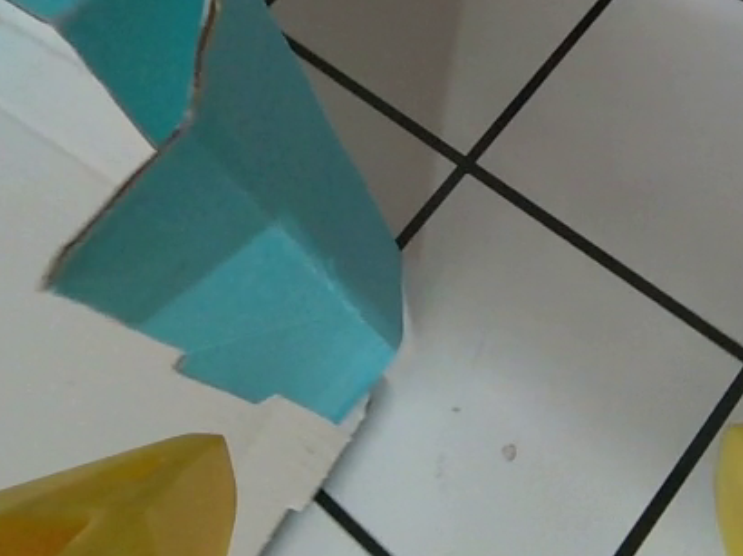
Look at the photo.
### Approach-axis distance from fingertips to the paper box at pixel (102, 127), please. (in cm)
16.6

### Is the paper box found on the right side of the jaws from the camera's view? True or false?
False.

